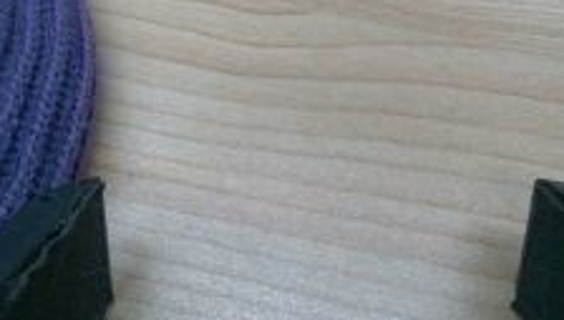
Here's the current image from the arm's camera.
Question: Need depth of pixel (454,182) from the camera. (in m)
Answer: 0.112 meters or so.

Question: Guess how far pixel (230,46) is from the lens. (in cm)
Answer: Looks like 12.8 centimeters.

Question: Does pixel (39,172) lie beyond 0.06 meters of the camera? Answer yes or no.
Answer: yes

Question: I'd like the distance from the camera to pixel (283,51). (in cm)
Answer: It's about 12.7 centimeters away.

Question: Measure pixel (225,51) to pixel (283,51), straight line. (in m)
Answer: It comes to 0.013 meters.

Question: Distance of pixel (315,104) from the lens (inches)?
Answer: Close to 4.8 inches.

